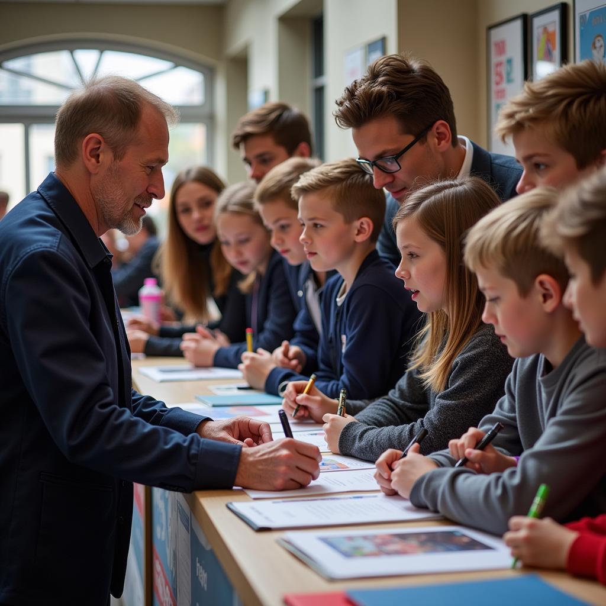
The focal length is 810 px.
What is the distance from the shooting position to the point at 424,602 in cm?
92

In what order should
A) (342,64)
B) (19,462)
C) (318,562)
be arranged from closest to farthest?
(318,562) → (19,462) → (342,64)

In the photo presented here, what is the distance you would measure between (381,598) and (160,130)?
1.12 m

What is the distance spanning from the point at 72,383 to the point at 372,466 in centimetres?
61

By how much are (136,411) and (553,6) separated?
2.27 meters

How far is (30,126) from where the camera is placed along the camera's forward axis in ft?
27.8

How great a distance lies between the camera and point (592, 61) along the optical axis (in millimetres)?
1561

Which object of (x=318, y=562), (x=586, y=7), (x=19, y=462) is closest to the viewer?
(x=318, y=562)

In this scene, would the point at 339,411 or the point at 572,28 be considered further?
the point at 572,28

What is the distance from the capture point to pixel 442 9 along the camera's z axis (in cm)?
382

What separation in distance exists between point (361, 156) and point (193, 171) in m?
1.78

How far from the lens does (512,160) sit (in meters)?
2.21

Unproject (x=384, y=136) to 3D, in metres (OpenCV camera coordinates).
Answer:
(0.21, -0.43, 2.11)

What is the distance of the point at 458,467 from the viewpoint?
50.1 inches

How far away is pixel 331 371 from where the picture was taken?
2.38 metres

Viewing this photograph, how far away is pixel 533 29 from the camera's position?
10.7 feet

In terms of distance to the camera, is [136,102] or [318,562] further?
[136,102]

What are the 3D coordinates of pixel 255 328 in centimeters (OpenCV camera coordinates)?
(-19, 10, 327)

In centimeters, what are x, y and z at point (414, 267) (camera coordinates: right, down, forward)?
(23, -7, 167)

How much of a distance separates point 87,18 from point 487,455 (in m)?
7.81

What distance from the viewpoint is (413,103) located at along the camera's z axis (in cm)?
211

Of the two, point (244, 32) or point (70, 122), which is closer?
point (70, 122)

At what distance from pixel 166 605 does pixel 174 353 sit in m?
1.59
